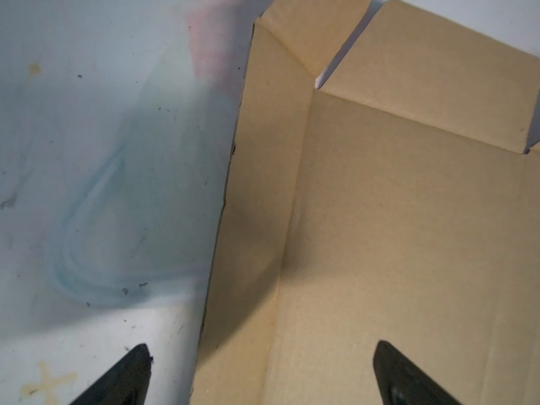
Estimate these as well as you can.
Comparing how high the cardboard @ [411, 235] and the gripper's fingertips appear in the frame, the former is higher.
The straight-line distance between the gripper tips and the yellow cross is 4.4 inches.
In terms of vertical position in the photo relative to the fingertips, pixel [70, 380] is further down.
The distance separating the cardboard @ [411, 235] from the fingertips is 4.8 inches.
